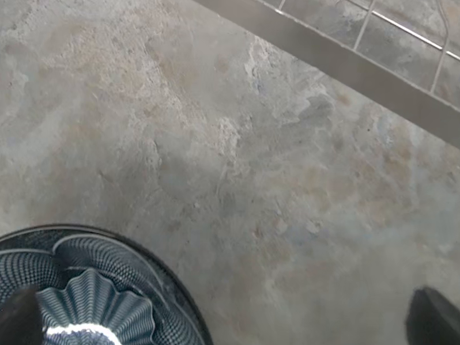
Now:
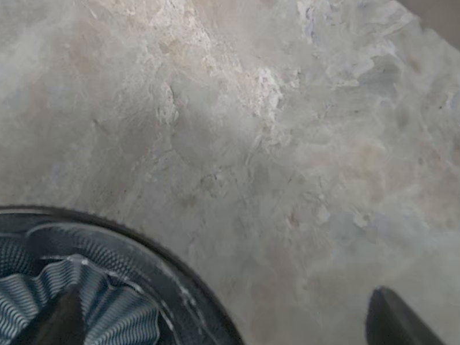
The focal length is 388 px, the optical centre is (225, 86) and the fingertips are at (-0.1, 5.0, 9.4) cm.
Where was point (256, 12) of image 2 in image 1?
[214, 76]
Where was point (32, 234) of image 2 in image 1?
[57, 249]
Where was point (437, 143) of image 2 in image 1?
[370, 159]
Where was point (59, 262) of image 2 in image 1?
[79, 276]
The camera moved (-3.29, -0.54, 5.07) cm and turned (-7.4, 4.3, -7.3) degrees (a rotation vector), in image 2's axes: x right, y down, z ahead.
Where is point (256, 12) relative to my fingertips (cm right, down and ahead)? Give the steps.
In image 1: (214, 76)
Lens distortion: small
With the camera's turn undone = (214, 76) rotated by (7.4, -4.3, 7.3) degrees = (189, 22)
Shift in x = 189 − 256 = -67 px
Pixels from centre = 189 − 225 = -36 px
Depth = (focal length × move right − pixels from centre × move ahead) ÷ shift = (388 × (-3.29) − (-36) × 5.07) ÷ (-67) = (-1276.52 − (-182.52)) ÷ (-67) = -1094 ÷ (-67) = 16.3 cm
Right of the camera ≈ 1.3 cm
Down from the camera ≈ -2.9 cm
Offset = (right, down, depth) − fingertips = (1.3, -2.9, 16.3) − (-0.1, 5.0, 9.4) = (1.4, -7.9, 6.9) cm
Would the fingertips close on that exact spot? no
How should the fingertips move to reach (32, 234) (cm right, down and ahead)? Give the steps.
In image 1: (57, 249)
Lens distortion: small, but non-square pixels can throw off triangulation
Depth ≈ 9.3 cm
Right of the camera ≈ -4.6 cm
Down from the camera ≈ 3.3 cm
Offset = (right, down, depth) − fingertips = (-4.6, 3.3, 9.3) − (-0.1, 5.0, 9.4) = (-4.5, -1.7, -0.1) cm
Would the fingertips close on that exact spot? maybe
